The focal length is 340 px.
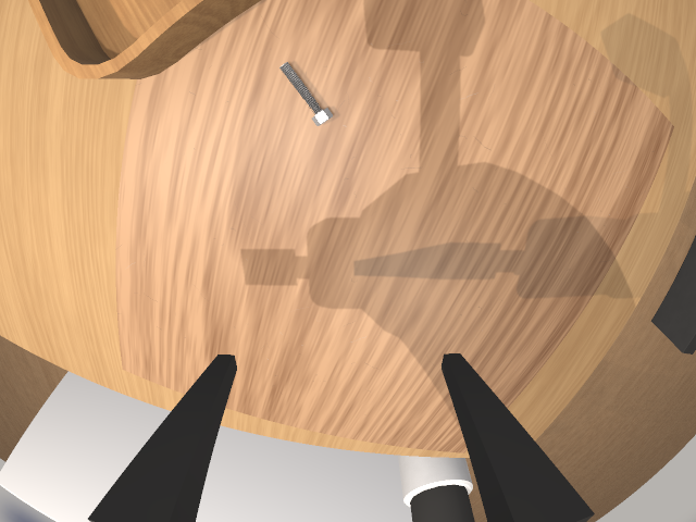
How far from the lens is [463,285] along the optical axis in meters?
0.23

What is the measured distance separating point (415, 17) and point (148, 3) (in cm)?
16.0

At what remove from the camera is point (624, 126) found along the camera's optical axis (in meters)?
0.17

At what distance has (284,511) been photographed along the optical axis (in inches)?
15.59

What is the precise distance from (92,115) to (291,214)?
15.9cm

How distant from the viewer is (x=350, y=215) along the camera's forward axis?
0.677 ft

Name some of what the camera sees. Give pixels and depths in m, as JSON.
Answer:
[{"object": "bolt", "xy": [307, 96], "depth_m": 0.169}]

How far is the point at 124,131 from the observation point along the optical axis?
0.581 feet

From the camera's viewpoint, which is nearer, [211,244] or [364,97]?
[364,97]

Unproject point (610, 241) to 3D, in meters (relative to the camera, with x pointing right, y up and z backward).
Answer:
(0.209, 0.015, -0.215)

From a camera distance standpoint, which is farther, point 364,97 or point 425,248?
point 425,248

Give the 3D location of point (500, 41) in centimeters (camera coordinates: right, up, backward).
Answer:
(9.0, 12.9, -15.7)

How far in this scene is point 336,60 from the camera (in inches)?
6.51

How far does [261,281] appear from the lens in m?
0.23

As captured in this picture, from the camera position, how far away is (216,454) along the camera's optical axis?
450mm

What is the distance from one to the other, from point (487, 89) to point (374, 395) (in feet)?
0.81

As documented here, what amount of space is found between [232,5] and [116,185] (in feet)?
0.46

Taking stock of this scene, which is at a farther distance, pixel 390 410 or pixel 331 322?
pixel 390 410
